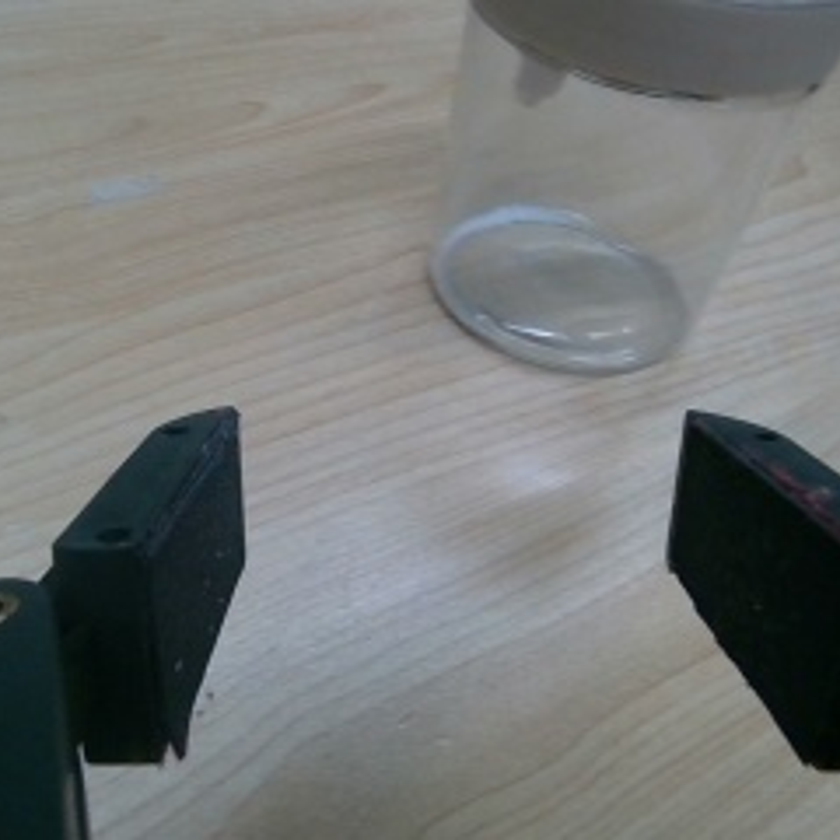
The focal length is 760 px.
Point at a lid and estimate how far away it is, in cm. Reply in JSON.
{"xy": [698, 47], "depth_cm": 13.7}
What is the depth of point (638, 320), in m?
0.188
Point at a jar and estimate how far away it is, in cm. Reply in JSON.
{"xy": [628, 96], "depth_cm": 14.7}
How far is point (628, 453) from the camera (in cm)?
18.1
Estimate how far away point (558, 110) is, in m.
0.154
